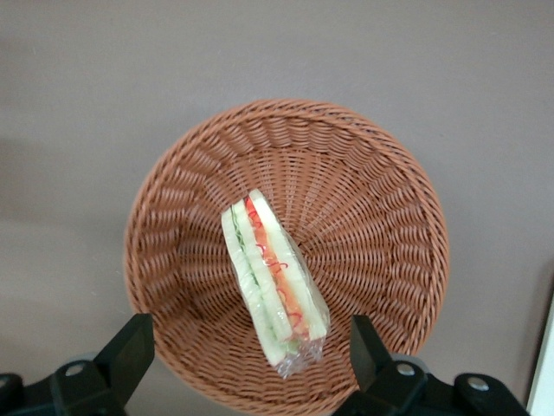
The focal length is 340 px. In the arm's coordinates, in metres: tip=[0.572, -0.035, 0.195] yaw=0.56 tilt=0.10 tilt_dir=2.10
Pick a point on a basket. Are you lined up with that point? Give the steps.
Basket: at (372, 199)
Spot straight below the gripper: (262, 271)
Error right in the image: about 0.108 m
Error up in the image: about 0.052 m
Image right, in the arm's axes = (cos(yaw), sin(yaw)) = (cos(0.56), sin(0.56)) = (0.847, 0.531)
Image up, in the arm's axes = (-sin(yaw), cos(yaw)) = (-0.531, 0.847)
Move = error right * image right + error up * image up = 0.108 * (0.847, 0.531) + 0.052 * (-0.531, 0.847) = (0.064, 0.101) m
Goal = tip + move = (0.572, -0.035) + (0.064, 0.101) = (0.636, 0.066) m
Distance to move = sqrt(0.064^2 + 0.101^2) = 0.120 m
Lined up (within 0.02 m)? 0.120 >= 0.02, so no
